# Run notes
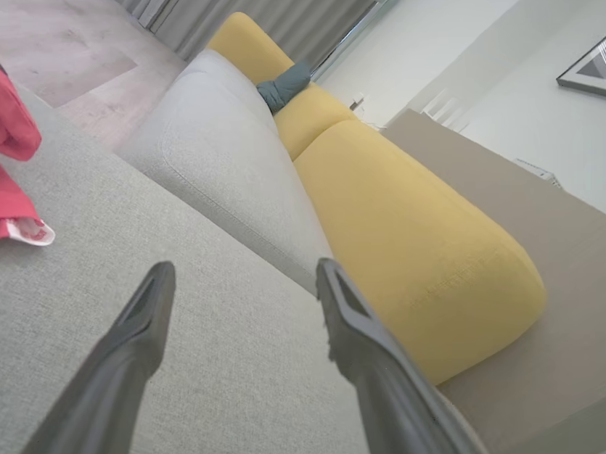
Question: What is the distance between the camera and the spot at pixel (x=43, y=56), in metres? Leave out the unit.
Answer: 1.22

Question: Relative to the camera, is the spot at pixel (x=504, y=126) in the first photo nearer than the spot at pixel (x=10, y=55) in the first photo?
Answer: no

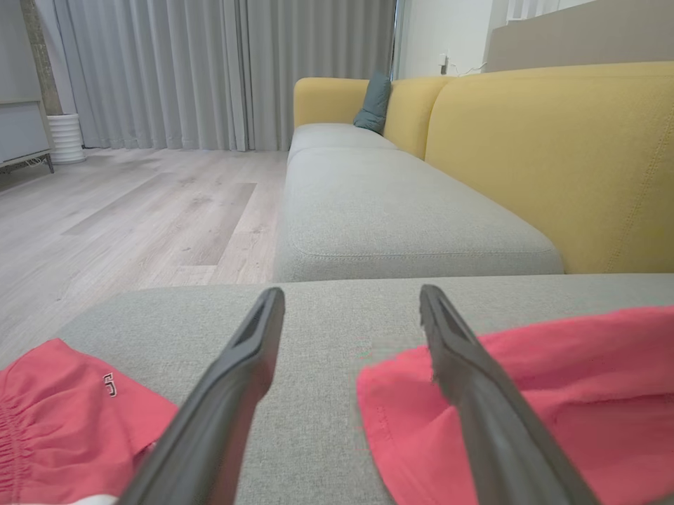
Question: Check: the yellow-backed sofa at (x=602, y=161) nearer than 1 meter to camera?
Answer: yes

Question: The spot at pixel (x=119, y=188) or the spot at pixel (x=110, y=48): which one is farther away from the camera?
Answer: spot at pixel (x=110, y=48)

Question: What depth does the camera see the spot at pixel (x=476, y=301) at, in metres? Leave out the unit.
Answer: 0.39

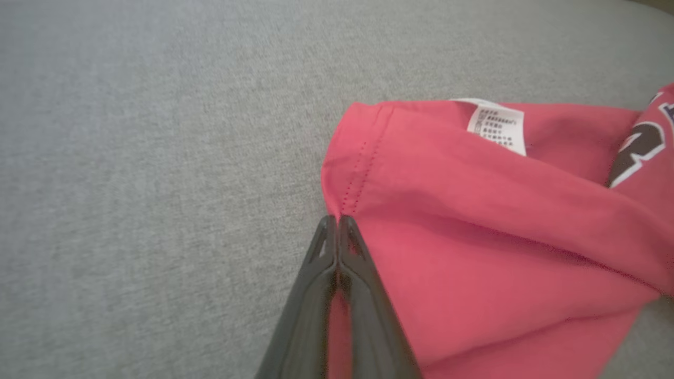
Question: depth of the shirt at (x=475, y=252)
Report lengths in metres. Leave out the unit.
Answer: 0.10

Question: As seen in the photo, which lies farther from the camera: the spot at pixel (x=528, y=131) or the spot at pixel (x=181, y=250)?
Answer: spot at pixel (x=528, y=131)

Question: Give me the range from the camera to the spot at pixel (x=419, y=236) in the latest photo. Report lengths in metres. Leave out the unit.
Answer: 0.10

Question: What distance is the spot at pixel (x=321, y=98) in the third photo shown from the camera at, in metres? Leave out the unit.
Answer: 0.14

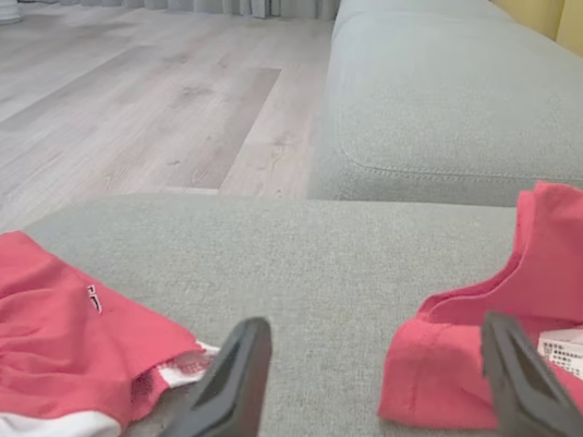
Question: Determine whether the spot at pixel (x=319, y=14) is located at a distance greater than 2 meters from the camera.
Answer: yes

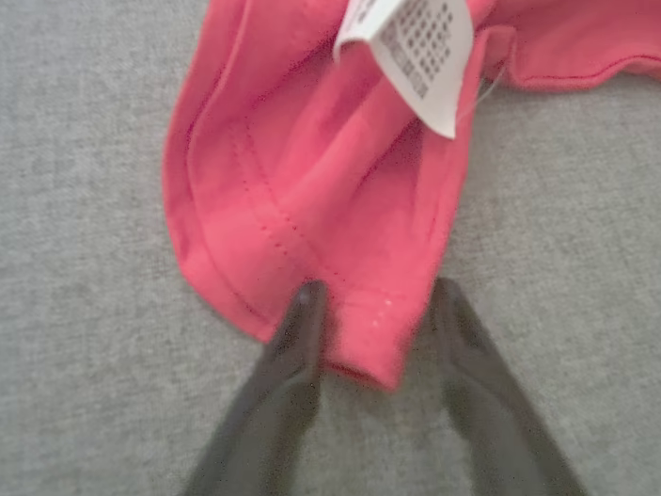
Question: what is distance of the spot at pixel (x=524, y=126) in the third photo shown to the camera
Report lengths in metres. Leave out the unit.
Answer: 0.12

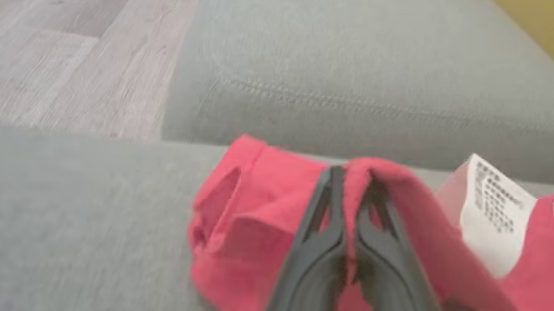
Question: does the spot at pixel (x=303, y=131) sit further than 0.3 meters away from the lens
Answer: yes

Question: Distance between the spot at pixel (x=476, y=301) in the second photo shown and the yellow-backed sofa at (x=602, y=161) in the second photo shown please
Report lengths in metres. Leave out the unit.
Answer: 0.47

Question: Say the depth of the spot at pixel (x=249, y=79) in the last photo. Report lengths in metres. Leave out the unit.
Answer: 0.41

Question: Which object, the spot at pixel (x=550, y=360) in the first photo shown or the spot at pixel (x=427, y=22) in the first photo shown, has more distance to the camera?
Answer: spot at pixel (x=427, y=22) in the first photo shown

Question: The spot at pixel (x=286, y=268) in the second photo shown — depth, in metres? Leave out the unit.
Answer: 0.63

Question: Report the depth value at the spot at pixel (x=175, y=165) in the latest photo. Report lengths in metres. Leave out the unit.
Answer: 0.26

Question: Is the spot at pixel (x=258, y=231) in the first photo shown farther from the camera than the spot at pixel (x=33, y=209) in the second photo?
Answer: no

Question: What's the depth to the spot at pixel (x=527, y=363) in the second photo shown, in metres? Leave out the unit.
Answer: 0.21

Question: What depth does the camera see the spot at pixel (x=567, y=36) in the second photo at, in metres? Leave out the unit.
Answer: 1.07

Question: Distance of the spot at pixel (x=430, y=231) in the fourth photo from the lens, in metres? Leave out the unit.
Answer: 0.39

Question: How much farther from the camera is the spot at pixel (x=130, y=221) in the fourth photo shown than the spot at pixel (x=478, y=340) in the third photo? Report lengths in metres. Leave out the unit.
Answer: 0.33

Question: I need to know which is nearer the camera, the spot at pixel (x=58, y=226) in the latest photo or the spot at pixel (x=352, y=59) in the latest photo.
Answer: spot at pixel (x=58, y=226) in the latest photo

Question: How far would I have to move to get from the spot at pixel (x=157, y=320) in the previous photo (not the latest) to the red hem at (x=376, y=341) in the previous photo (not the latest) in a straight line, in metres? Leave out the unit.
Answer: 0.05

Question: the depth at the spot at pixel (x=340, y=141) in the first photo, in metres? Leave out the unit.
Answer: 1.53

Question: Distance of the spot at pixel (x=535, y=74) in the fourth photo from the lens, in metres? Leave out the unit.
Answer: 0.86

